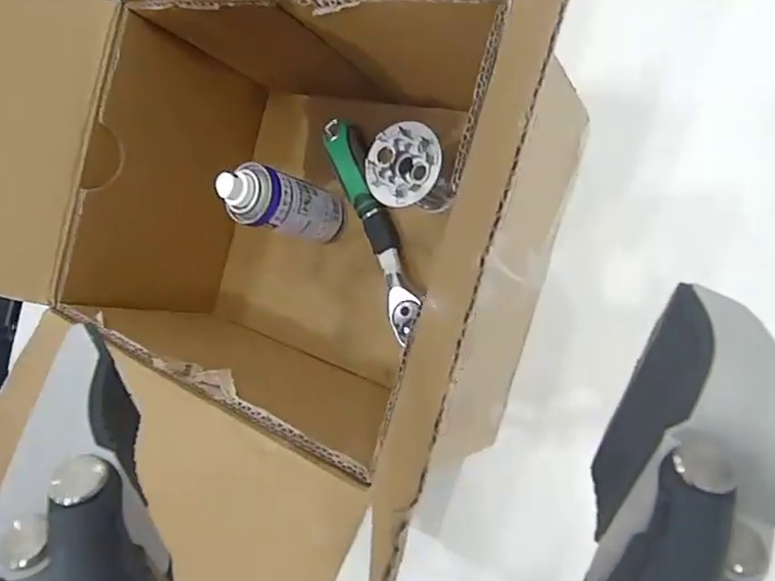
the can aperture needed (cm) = 4.1
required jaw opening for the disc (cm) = 5.5
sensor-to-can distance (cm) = 39.6
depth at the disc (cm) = 38.4
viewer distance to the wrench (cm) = 42.3
